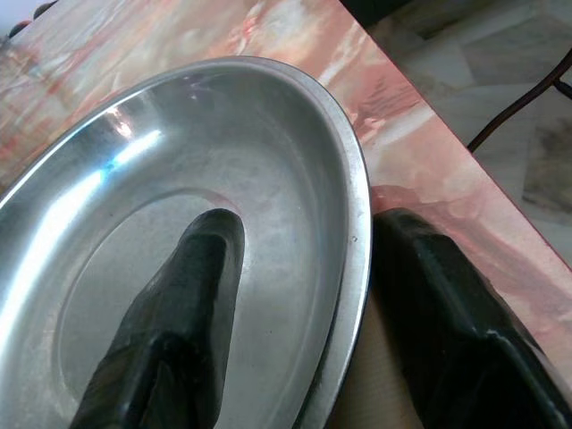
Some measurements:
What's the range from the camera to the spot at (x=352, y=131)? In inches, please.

4.1 inches

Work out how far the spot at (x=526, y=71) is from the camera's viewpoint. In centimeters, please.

93.7 centimeters

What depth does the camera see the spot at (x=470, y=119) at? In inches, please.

37.6 inches

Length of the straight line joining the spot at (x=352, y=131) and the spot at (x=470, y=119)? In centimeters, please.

100.2 centimeters

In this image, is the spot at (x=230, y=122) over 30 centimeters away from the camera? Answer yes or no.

no

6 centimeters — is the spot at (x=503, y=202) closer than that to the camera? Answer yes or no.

no

